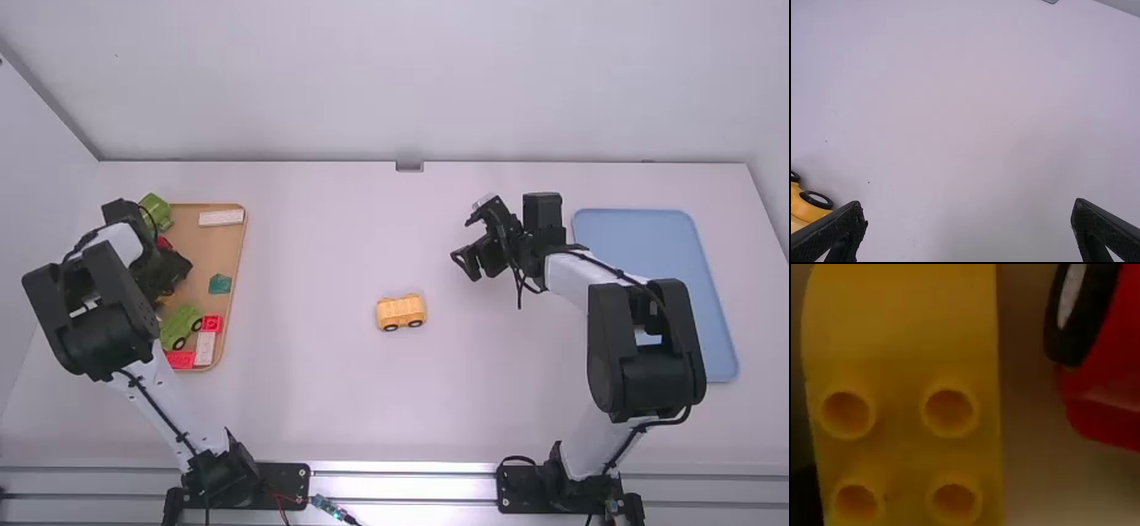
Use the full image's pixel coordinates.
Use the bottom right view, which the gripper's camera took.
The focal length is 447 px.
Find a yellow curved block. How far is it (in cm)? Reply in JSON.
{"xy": [910, 396], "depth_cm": 7.1}
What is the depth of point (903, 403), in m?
0.071
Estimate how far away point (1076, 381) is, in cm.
6.9
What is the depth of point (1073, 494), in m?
0.100
